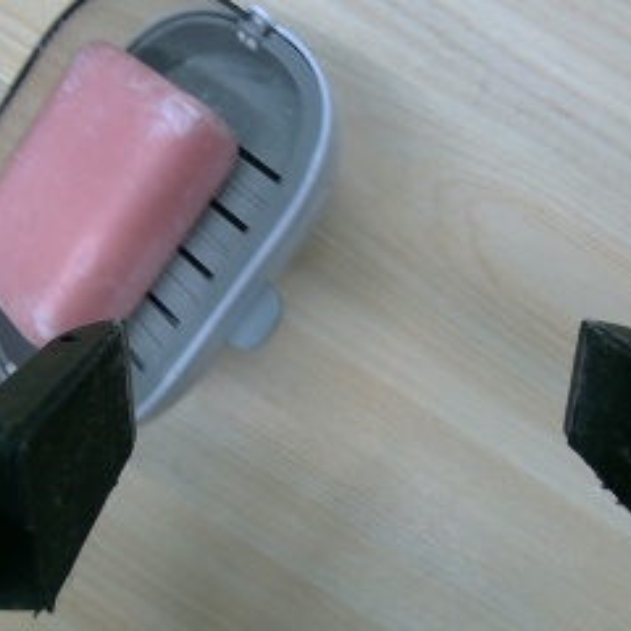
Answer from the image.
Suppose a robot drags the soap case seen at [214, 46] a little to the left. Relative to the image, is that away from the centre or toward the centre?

away from the centre

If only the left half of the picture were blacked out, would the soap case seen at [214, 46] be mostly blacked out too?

yes

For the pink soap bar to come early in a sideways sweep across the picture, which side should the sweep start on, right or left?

left

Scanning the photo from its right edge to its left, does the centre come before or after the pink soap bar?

before

